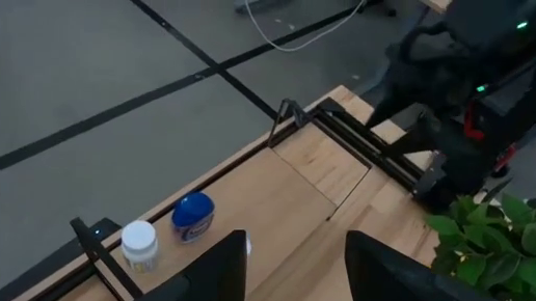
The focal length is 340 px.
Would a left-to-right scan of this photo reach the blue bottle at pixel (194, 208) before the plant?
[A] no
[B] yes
[B]
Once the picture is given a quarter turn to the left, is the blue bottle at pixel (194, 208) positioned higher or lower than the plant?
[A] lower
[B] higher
[A]
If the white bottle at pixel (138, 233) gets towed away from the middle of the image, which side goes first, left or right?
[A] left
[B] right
[A]
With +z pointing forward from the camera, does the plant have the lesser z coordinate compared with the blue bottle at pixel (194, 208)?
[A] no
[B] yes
[B]
